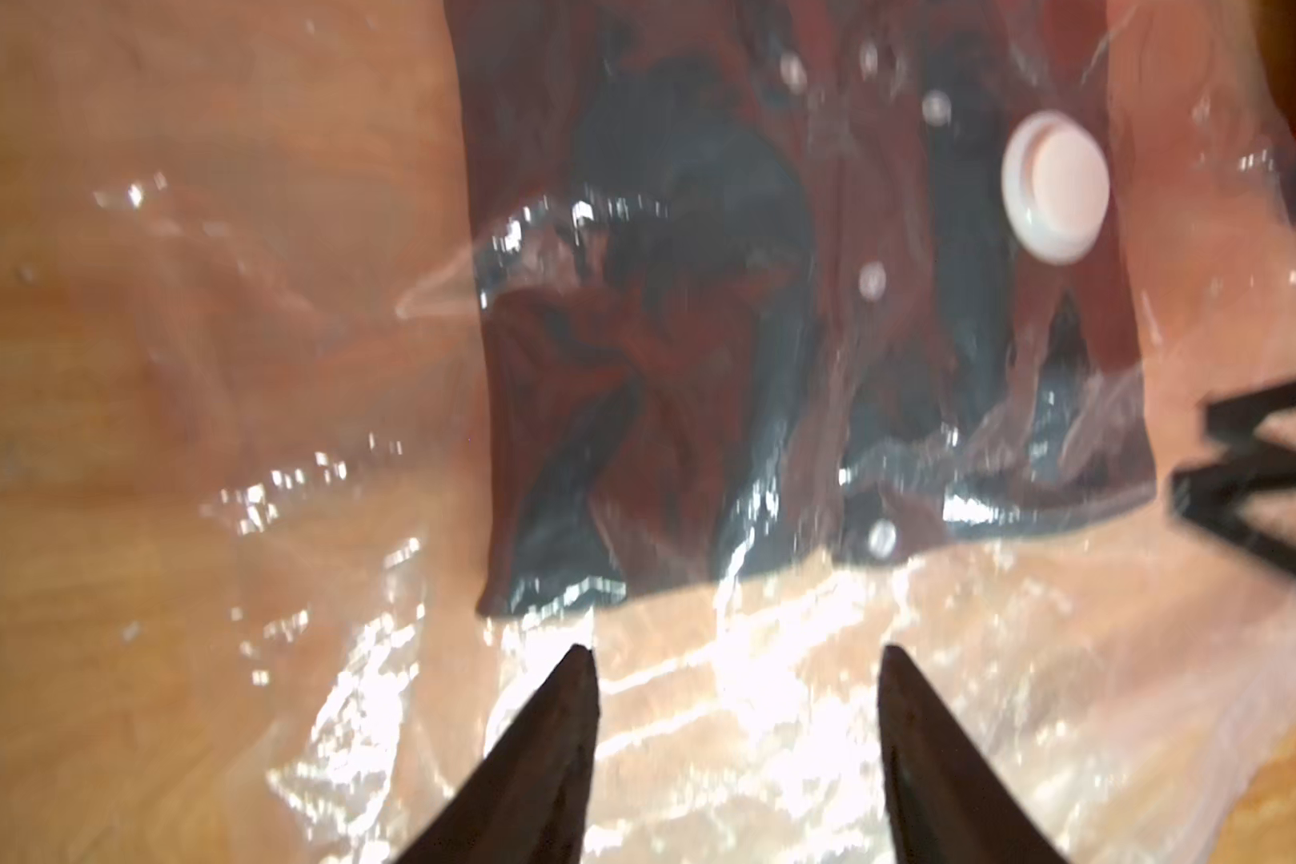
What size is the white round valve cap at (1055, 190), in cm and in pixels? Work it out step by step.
Actual size ≈ 5.4 cm
Opposite edges: (1055, 111), (1055, 263)
Size in the image = 263 - 111 = 152 px
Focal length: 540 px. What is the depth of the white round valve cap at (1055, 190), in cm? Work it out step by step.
Distance from the camera = focal length × actual size / size in the image = 540 × 5.4 / 152 = 19.2 cm
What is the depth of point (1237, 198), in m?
0.302
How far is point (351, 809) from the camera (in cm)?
16.6
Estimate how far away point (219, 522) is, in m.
0.161
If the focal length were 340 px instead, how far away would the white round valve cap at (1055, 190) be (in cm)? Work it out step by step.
Distance from the camera = focal length × actual size / size in the image = 340 × 5.4 / 152 = 12.1 cm
